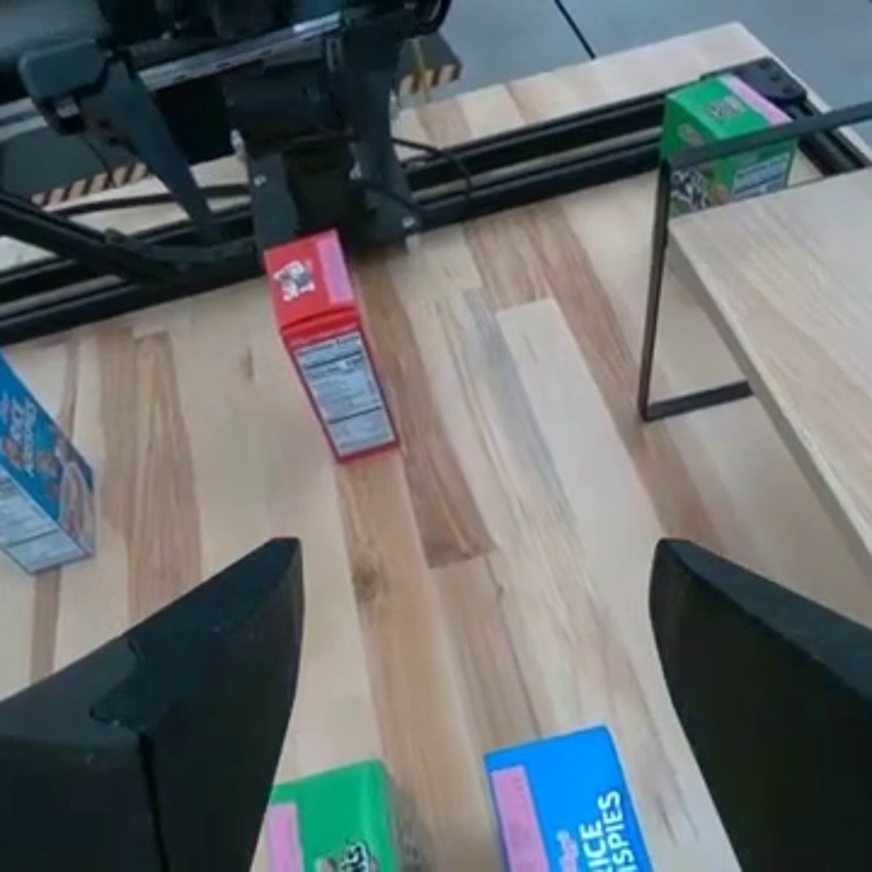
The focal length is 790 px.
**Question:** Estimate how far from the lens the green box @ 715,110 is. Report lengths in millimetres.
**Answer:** 452mm.

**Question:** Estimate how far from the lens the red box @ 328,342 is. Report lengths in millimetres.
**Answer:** 416mm.

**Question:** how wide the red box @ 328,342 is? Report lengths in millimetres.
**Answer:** 41mm.

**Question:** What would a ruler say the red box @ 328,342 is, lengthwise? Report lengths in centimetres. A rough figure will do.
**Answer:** 13cm.

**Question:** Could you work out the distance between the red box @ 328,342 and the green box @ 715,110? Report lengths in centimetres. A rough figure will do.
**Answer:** 26cm.

